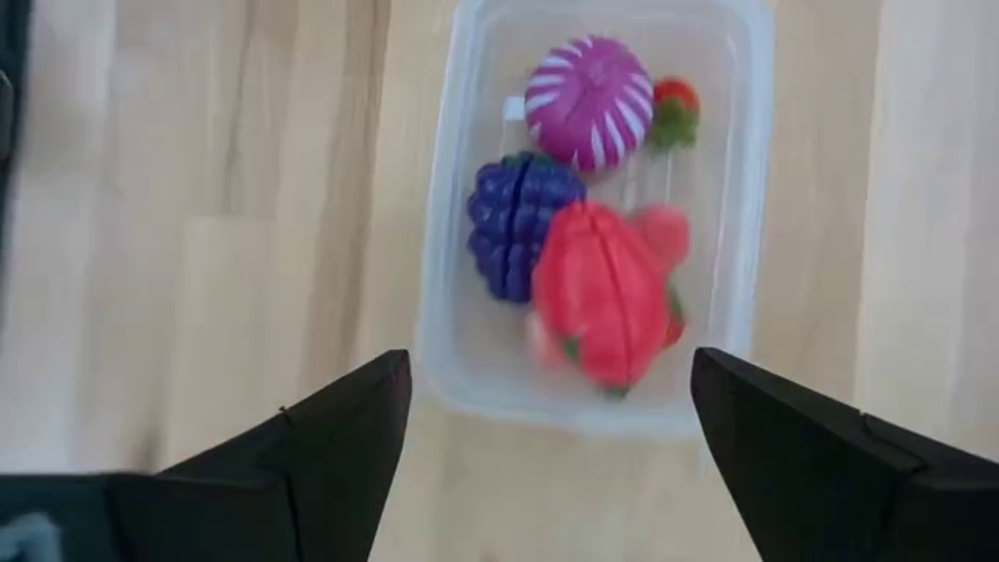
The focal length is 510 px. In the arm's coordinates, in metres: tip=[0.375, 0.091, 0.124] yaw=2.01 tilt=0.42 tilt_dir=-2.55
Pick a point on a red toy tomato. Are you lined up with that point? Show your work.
Red toy tomato: pixel (609, 320)
Going straight down, the gripper lands at: (542, 342)
Error right in the picture ≈ 0.023 m
Error up in the picture ≈ 0.010 m
Picture right, in the arm's axes = (cos(yaw), sin(yaw)) = (cos(2.01), sin(2.01)) = (-0.425, 0.905)
Picture up, in the arm's axes = (-sin(yaw), cos(yaw)) = (-0.905, -0.425)
Move = error right · picture right + error up · picture up = 0.023 · (-0.425, 0.905) + 0.010 · (-0.905, -0.425) = (-0.019, 0.017) m
New position = tip + move = (0.375, 0.091) + (-0.019, 0.017) = (0.356, 0.108) m
Distance to move = √((-0.019)² + 0.017²) = 0.025 m
Lined up (within 0.02 m)? 0.025 ≥ 0.02, so no
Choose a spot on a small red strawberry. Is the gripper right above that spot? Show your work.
Small red strawberry: pixel (678, 103)
Going straight down, the gripper lands at: (542, 342)
Error right in the picture ≈ 0.060 m
Error up in the picture ≈ 0.103 m
Picture right, in the arm's axes = (cos(yaw), sin(yaw)) = (cos(2.01), sin(2.01)) = (-0.425, 0.905)
Picture up, in the arm's axes = (-sin(yaw), cos(yaw)) = (-0.905, -0.425)
Move = error right · picture right + error up · picture up = 0.060 · (-0.425, 0.905) + 0.103 · (-0.905, -0.425) = (-0.119, 0.011) m
New position = tip + move = (0.375, 0.091) + (-0.119, 0.011) = (0.256, 0.102) m
Distance to move = √((-0.119)² + 0.011²) = 0.120 m
Lined up (within 0.02 m)? 0.120 ≥ 0.02, so no
